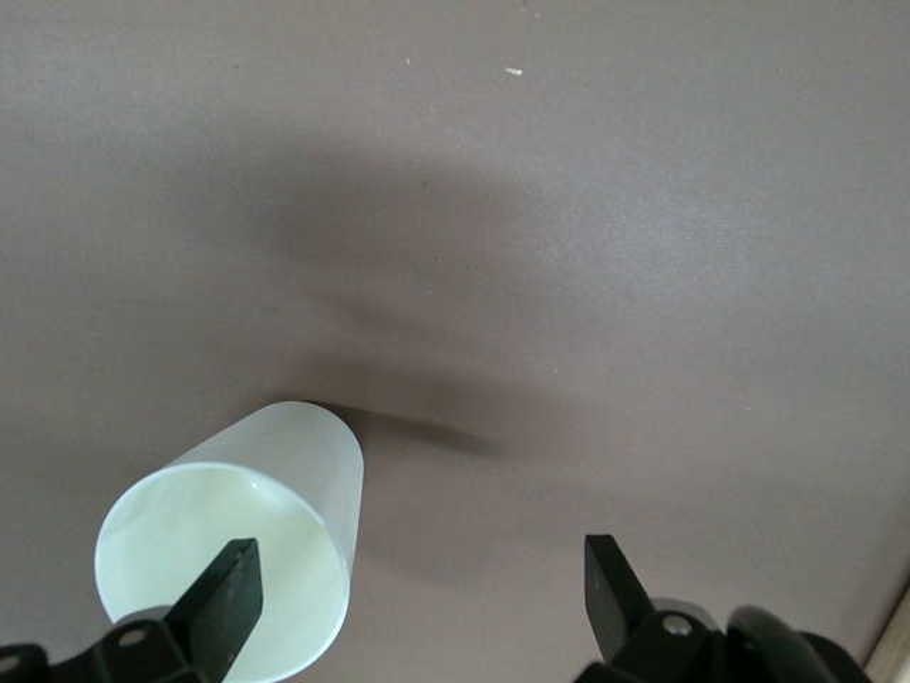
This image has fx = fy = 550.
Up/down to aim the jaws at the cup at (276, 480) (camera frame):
up
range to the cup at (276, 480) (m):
0.155
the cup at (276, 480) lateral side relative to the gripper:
left
